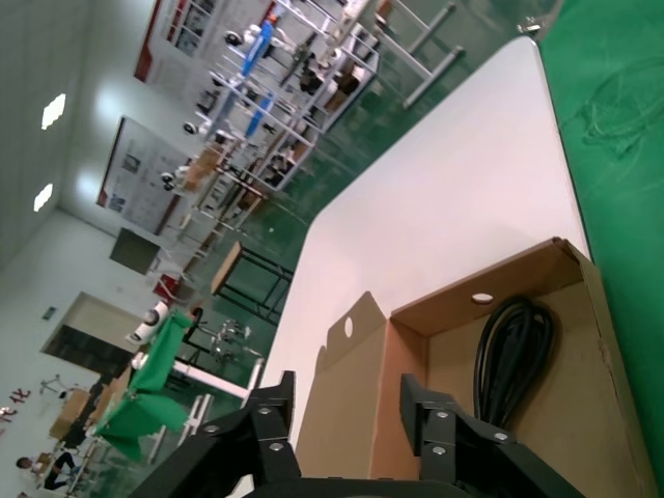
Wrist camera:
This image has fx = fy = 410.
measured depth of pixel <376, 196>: 71 centimetres
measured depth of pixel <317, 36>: 320 centimetres
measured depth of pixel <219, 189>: 430 centimetres
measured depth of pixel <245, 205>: 441 centimetres
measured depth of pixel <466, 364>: 36 centimetres
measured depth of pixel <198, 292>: 503 centimetres
